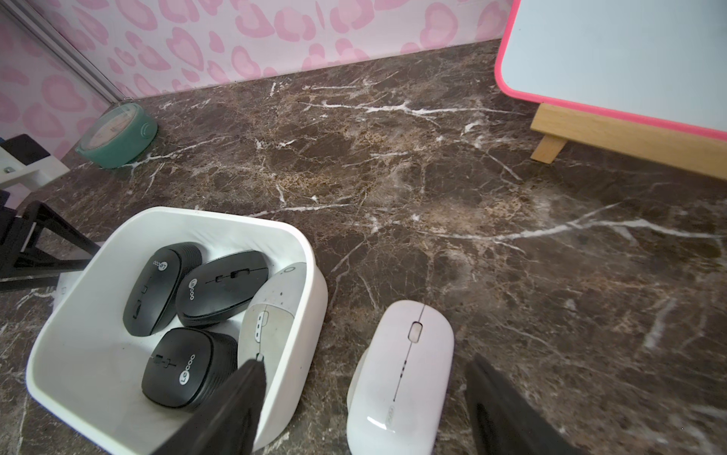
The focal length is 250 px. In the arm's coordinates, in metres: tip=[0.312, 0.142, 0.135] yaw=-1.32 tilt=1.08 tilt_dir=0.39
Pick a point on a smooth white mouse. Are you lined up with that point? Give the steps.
Smooth white mouse: pixel (397, 391)
Spot straight below the gripper: (396, 392)
Gap right in the image ≈ 0.001 m
Gap up in the image ≈ 0.001 m
Image right, in the arm's axes = (cos(yaw), sin(yaw)) = (cos(-1.32), sin(-1.32)) = (0.248, -0.969)
Image up, in the arm's axes = (-sin(yaw), cos(yaw)) = (0.969, 0.248)
Move = gap right × image right + gap up × image up = 0.001 × (0.248, -0.969) + 0.001 × (0.969, 0.248) = (0.001, -0.001) m
Goal = tip + move = (0.312, 0.142) + (0.001, -0.001) = (0.313, 0.141) m
Distance to move = √(0.001² + (-0.001)²) = 0.001 m
Lined up (within 0.02 m)? 0.001 < 0.02, so yes
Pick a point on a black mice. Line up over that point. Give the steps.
Black mice: pixel (150, 308)
Spot straight below the gripper: (396, 392)
Gap right in the image ≈ -0.243 m
Gap up in the image ≈ 0.068 m
Image right, in the arm's axes = (cos(yaw), sin(yaw)) = (cos(-1.32), sin(-1.32)) = (0.248, -0.969)
Image up, in the arm's axes = (-sin(yaw), cos(yaw)) = (0.969, 0.248)
Move = gap right × image right + gap up × image up = -0.243 × (0.248, -0.969) + 0.068 × (0.969, 0.248) = (0.006, 0.252) m
Goal = tip + move = (0.312, 0.142) + (0.006, 0.252) = (0.318, 0.394) m
Distance to move = √(0.006² + 0.252²) = 0.252 m
Lined up before moving (within 0.02 m)? 0.252 ≥ 0.02, so no
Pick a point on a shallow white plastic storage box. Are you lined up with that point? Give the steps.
Shallow white plastic storage box: pixel (87, 362)
Spot straight below the gripper: (396, 392)
Gap right in the image ≈ -0.270 m
Gap up in the image ≈ 0.021 m
Image right, in the arm's axes = (cos(yaw), sin(yaw)) = (cos(-1.32), sin(-1.32)) = (0.248, -0.969)
Image up, in the arm's axes = (-sin(yaw), cos(yaw)) = (0.969, 0.248)
Move = gap right × image right + gap up × image up = -0.270 × (0.248, -0.969) + 0.021 × (0.969, 0.248) = (-0.047, 0.267) m
Goal = tip + move = (0.312, 0.142) + (-0.047, 0.267) = (0.265, 0.409) m
Distance to move = √((-0.047)² + 0.267²) = 0.271 m
Lined up (within 0.02 m)? 0.271 ≥ 0.02, so no
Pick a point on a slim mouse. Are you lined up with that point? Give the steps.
Slim mouse: pixel (269, 316)
Spot straight below the gripper: (396, 392)
Gap right in the image ≈ -0.096 m
Gap up in the image ≈ 0.047 m
Image right, in the arm's axes = (cos(yaw), sin(yaw)) = (cos(-1.32), sin(-1.32)) = (0.248, -0.969)
Image up, in the arm's axes = (-sin(yaw), cos(yaw)) = (0.969, 0.248)
Move = gap right × image right + gap up × image up = -0.096 × (0.248, -0.969) + 0.047 × (0.969, 0.248) = (0.022, 0.105) m
Goal = tip + move = (0.312, 0.142) + (0.022, 0.105) = (0.334, 0.247) m
Distance to move = √(0.022² + 0.105²) = 0.107 m
Lined up (within 0.02 m)? 0.107 ≥ 0.02, so no
